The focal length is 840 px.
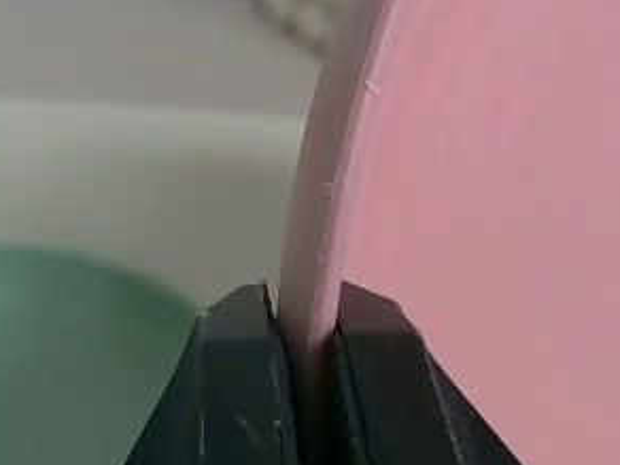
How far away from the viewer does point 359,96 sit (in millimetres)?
79

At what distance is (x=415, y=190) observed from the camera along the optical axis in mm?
120

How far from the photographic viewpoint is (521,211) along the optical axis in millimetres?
137

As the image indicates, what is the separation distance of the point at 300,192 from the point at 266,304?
0.042ft

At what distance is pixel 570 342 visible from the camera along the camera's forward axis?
0.496 feet

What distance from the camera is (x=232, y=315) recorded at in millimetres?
86

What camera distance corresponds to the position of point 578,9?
14.0cm

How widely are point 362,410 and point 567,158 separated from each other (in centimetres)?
8.5

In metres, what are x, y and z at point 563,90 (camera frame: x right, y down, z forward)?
(0.040, -0.023, 0.141)

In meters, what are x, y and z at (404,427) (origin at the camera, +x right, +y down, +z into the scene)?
(0.008, 0.016, 0.071)

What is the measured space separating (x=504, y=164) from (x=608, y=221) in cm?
3.2

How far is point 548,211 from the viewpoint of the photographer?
0.142m

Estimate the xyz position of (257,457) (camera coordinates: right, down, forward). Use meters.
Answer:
(-0.004, 0.018, 0.067)

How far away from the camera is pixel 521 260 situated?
0.455 ft

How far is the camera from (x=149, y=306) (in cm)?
28.7

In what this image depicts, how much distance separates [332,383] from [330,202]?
1.7 centimetres

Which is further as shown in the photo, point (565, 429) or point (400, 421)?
point (565, 429)

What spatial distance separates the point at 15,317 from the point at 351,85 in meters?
0.229
